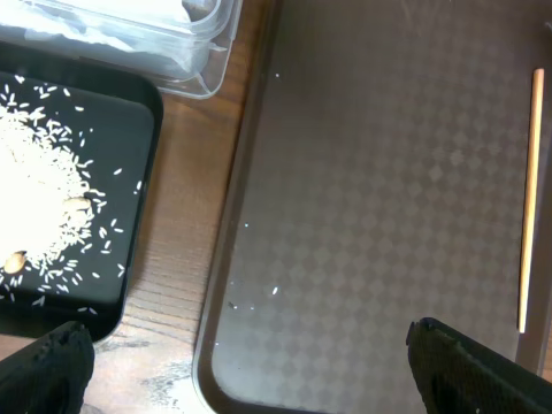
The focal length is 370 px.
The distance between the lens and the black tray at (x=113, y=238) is 278 millimeters.
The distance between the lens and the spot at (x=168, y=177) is 289 millimeters.
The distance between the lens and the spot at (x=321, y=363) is 312 millimeters.
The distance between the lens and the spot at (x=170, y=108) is 291 millimeters.
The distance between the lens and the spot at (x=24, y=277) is 263 millimeters.
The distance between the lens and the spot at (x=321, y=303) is 313 millimeters.
